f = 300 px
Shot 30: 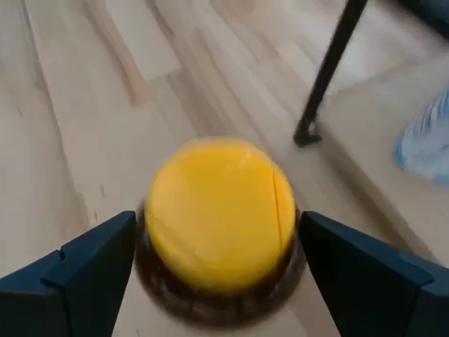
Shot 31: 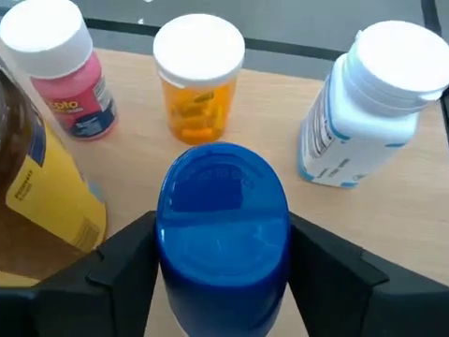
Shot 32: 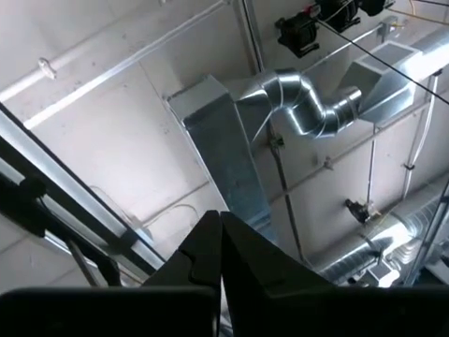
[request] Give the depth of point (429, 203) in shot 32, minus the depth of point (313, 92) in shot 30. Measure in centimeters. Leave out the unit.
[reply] 332.9
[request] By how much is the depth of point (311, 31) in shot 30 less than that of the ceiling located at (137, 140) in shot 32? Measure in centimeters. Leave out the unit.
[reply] 127.2
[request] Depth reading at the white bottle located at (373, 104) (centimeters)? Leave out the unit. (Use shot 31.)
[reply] 13.4
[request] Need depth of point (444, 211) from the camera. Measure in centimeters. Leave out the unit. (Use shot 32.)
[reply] 327.0
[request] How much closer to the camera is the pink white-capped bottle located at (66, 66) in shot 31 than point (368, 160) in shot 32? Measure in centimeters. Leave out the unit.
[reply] 268.8
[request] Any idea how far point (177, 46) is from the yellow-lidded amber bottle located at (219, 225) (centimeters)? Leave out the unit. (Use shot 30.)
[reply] 28.3
